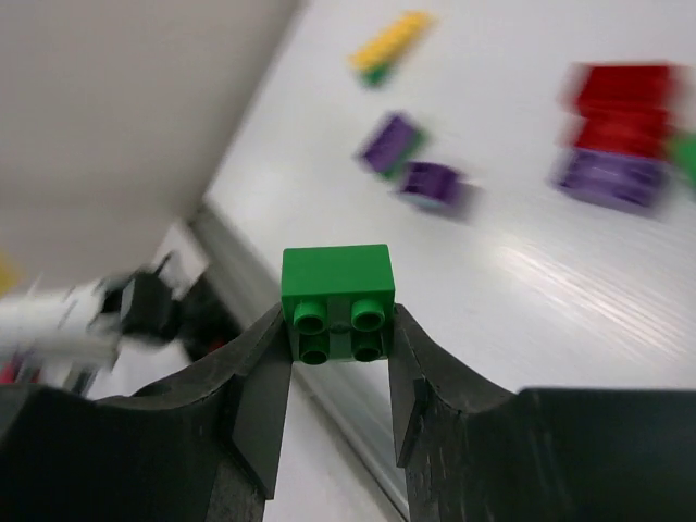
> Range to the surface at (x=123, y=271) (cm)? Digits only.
79.2
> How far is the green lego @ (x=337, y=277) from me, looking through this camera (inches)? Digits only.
4.8
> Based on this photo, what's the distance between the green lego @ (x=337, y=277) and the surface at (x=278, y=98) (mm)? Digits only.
612
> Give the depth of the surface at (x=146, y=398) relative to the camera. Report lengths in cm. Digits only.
6.7
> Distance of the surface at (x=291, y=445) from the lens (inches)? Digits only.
17.0
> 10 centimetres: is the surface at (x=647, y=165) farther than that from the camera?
Yep
